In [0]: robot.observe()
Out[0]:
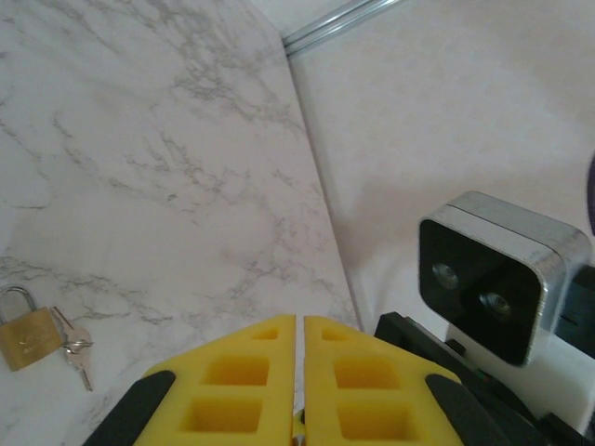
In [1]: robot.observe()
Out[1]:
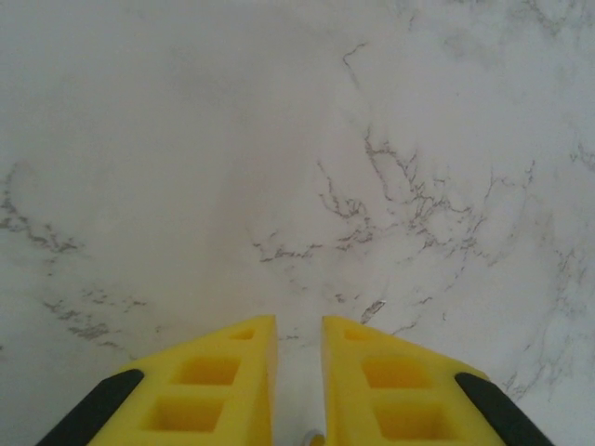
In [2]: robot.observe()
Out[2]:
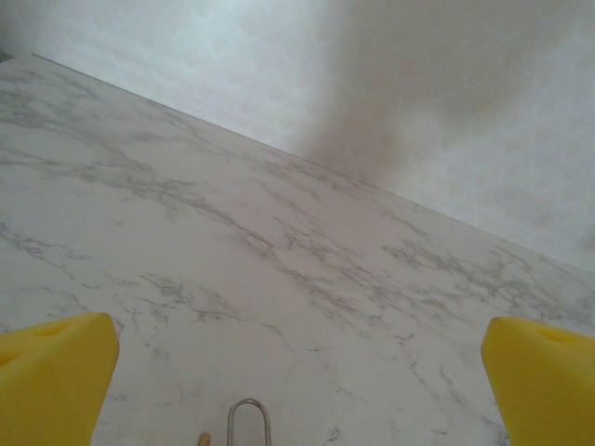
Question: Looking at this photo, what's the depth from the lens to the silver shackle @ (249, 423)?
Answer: approx. 257 millimeters

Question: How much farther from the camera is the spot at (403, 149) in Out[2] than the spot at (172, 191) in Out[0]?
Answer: 267 millimeters

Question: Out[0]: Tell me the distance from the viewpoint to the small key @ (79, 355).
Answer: approx. 215 millimeters

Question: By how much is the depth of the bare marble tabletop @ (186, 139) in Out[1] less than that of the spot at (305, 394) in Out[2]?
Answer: 203 millimeters

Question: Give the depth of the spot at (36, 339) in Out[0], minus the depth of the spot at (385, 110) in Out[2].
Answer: -368 millimeters

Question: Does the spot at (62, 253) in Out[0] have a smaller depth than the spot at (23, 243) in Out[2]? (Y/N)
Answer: Y

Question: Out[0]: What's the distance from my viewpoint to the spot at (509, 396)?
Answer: approx. 129 millimeters

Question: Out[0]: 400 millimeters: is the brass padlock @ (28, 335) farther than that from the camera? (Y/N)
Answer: N

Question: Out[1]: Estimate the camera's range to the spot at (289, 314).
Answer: approx. 108 millimeters

